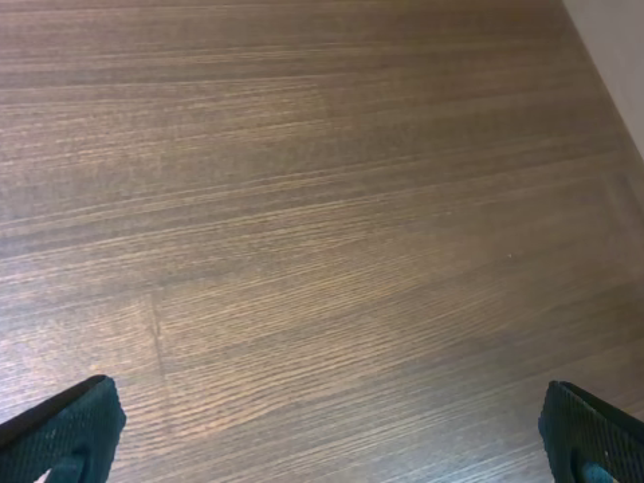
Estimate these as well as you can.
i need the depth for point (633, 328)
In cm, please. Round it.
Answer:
38 centimeters
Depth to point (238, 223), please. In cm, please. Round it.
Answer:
33 centimeters
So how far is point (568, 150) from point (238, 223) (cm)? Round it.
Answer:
33 centimeters
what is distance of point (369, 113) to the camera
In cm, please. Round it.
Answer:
38 centimeters
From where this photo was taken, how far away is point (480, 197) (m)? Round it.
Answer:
0.38 meters
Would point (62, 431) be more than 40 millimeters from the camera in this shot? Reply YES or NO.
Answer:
YES
